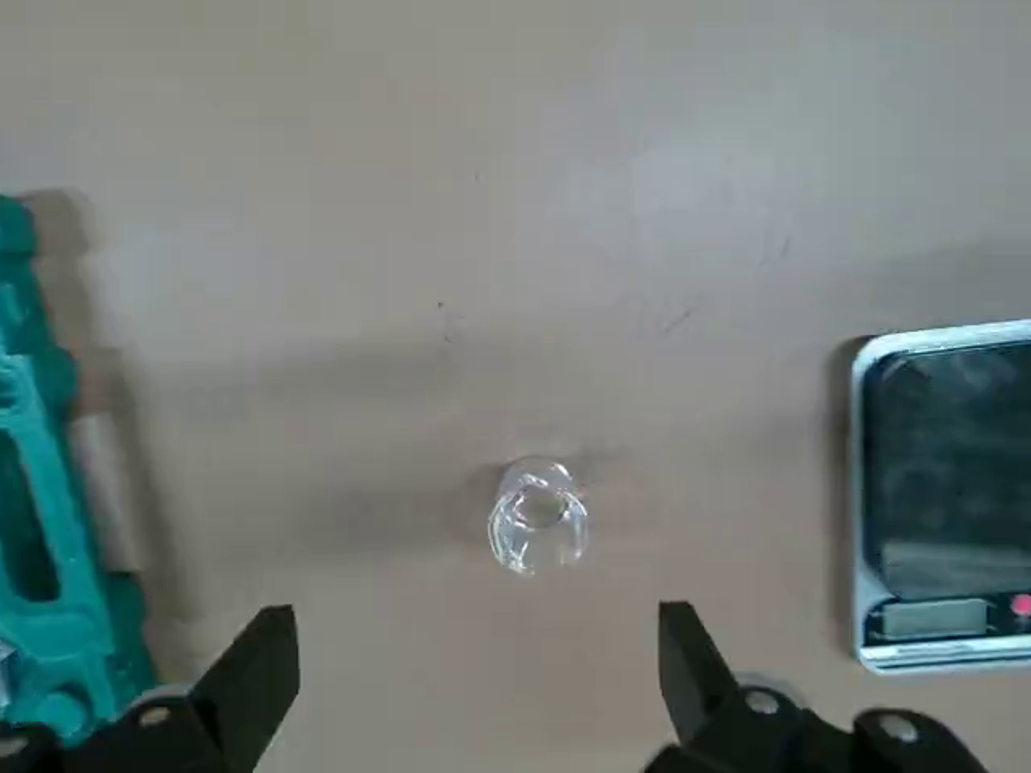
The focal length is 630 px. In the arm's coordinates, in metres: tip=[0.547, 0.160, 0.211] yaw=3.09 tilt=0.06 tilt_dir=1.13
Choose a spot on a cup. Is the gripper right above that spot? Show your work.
Cup: at (538, 514)
Spot straight below the gripper: (511, 424)
Gap right in the picture ≈ 0.016 m
Gap up in the picture ≈ -0.053 m
Picture right, in the arm's axes = (cos(yaw), sin(yaw)) = (cos(3.09), sin(3.09)) = (-0.999, 0.052)
Picture up, in the arm's axes = (-sin(yaw), cos(yaw)) = (-0.052, -0.999)
Move = gap right × picture right + gap up × picture up = 0.016 × (-0.999, 0.052) + (-0.053) × (-0.052, -0.999) = (-0.013, 0.054) m
New position = tip + move = (0.547, 0.160) + (-0.013, 0.054) = (0.534, 0.214) m
Length of the move = √((-0.013)² + 0.054²) = 0.056 m
Lined up (within 0.02 m)? 0.056 ≥ 0.02, so no
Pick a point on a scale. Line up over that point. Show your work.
Scale: at (949, 501)
Spot straight below the gripper: (511, 424)
Gap right in the picture ≈ 0.239 m
Gap up in the picture ≈ -0.038 m
Picture right, in the arm's axes = (cos(yaw), sin(yaw)) = (cos(3.09), sin(3.09)) = (-0.999, 0.052)
Picture up, in the arm's axes = (-sin(yaw), cos(yaw)) = (-0.052, -0.999)
Move = gap right × picture right + gap up × picture up = 0.239 × (-0.999, 0.052) + (-0.038) × (-0.052, -0.999) = (-0.237, 0.050) m
New position = tip + move = (0.547, 0.160) + (-0.237, 0.050) = (0.310, 0.210) m
Length of the move = √((-0.237)² + 0.050²) = 0.242 m
Lined up before moving (within 0.02 m)? 0.242 ≥ 0.02, so no
